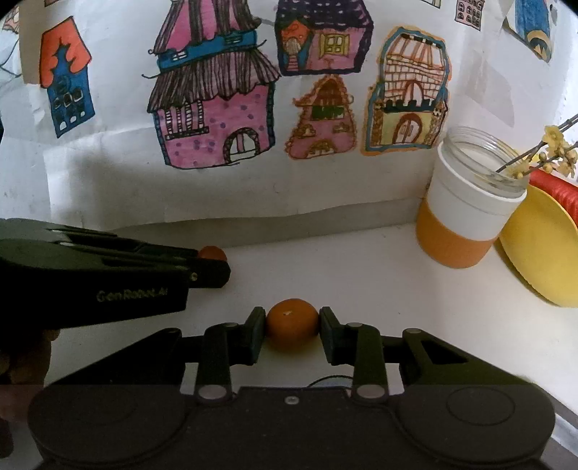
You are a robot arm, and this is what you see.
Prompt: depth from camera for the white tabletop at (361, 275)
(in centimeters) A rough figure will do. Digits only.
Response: 21

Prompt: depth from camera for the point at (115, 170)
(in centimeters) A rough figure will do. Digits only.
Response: 15

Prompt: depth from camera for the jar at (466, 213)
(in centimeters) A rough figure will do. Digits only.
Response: 17

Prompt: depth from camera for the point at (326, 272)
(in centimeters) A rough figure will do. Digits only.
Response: 21

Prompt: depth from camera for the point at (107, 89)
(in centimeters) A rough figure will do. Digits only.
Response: 11

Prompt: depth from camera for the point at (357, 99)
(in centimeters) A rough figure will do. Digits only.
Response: 15

